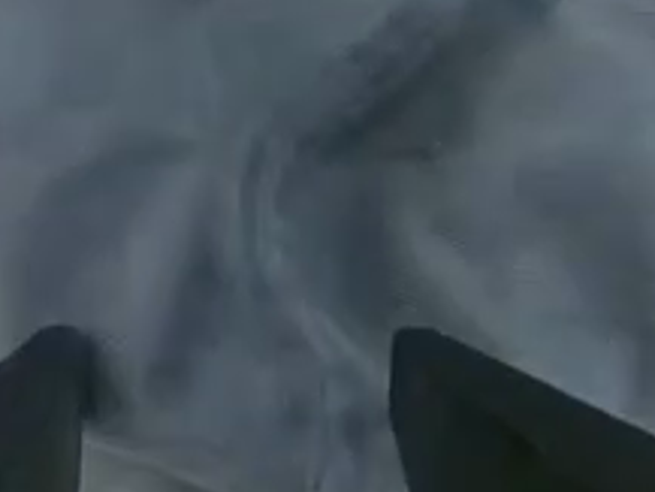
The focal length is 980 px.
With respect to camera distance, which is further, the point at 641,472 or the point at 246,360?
the point at 246,360

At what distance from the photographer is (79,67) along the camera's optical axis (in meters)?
0.10

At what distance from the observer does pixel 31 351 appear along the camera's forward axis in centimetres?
9.6

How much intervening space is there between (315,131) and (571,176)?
0.03 m

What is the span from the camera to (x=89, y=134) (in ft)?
0.33

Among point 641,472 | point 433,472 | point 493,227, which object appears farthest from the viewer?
point 493,227

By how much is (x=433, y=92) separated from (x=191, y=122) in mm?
33

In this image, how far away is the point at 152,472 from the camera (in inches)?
4.25

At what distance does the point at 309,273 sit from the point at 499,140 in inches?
1.13

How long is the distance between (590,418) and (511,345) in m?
0.04

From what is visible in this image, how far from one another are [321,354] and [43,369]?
34mm

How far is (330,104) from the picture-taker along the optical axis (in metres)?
0.12

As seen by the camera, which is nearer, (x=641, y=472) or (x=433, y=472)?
(x=641, y=472)

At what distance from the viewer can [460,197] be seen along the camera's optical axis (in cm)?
12.2

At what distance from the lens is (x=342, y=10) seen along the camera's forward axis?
114mm

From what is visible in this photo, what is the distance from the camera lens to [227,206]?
0.11m

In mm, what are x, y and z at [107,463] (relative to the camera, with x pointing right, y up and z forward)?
(-24, -24, 107)

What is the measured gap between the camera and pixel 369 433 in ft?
0.38

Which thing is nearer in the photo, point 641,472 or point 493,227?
point 641,472

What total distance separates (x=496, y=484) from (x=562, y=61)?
6.0 centimetres

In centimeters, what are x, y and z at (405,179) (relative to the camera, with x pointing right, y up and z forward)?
(0.9, 0.8, 12.1)

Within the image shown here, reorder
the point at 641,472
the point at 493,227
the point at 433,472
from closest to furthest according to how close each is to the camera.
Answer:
the point at 641,472
the point at 433,472
the point at 493,227

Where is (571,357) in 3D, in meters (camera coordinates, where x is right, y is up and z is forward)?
(0.028, -0.013, 0.125)
